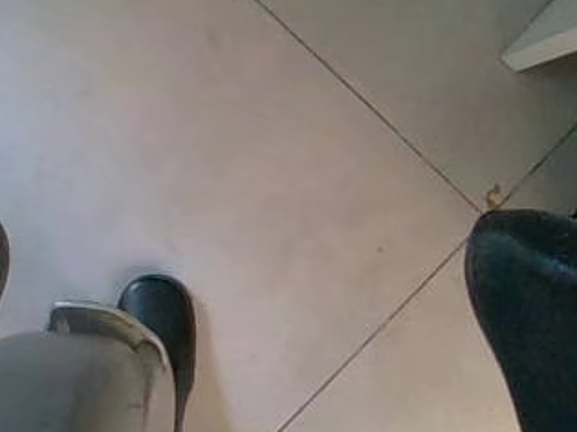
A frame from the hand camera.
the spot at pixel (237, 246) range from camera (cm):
64.2
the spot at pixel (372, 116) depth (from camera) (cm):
64.6
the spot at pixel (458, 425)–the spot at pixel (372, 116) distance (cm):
27.3
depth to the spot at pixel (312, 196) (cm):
64.5
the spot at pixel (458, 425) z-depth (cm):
66.6
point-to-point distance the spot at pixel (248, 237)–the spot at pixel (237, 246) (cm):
1.2
